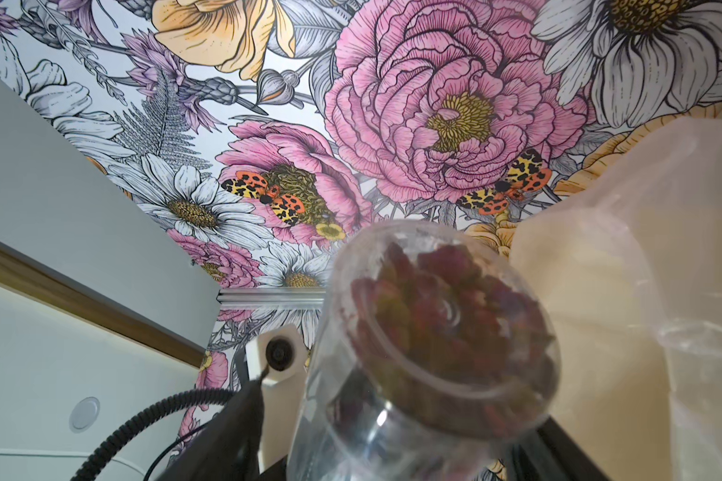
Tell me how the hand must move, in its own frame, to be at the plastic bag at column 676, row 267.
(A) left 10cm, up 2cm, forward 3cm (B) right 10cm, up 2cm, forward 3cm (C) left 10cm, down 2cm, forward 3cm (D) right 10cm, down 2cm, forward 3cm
B
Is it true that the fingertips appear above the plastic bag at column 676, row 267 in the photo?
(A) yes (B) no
B
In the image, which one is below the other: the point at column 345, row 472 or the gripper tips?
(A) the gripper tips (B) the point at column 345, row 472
B
